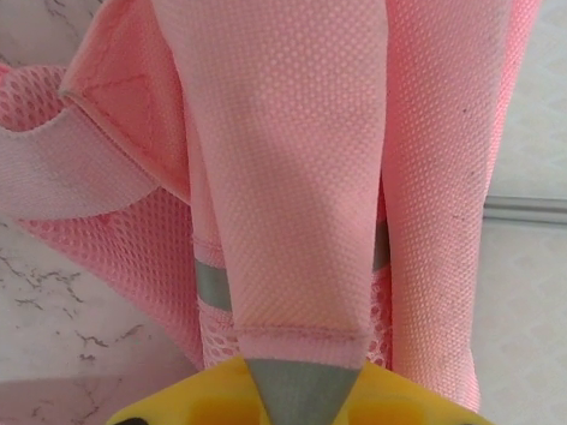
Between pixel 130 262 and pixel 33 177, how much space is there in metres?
0.031

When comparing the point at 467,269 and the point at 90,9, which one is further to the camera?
the point at 90,9

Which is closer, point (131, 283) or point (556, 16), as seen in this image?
point (131, 283)

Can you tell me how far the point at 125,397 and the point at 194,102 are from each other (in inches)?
6.80

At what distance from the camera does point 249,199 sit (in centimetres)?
6.2

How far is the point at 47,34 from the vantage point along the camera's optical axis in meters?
0.161

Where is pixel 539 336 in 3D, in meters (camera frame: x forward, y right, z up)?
(0.630, 0.357, -0.173)

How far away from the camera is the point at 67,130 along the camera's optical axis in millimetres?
96

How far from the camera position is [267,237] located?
2.48 inches

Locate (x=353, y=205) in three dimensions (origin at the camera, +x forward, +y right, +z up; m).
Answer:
(0.062, 0.009, 0.001)

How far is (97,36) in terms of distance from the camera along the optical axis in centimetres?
8.8

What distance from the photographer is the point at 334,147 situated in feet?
0.198

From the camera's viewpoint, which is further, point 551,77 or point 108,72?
point 551,77

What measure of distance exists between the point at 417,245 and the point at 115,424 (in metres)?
0.054

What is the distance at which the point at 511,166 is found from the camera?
0.615m

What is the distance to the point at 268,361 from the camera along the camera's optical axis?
0.062 m

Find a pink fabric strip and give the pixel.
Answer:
(275, 145)

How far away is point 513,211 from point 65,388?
0.686 m
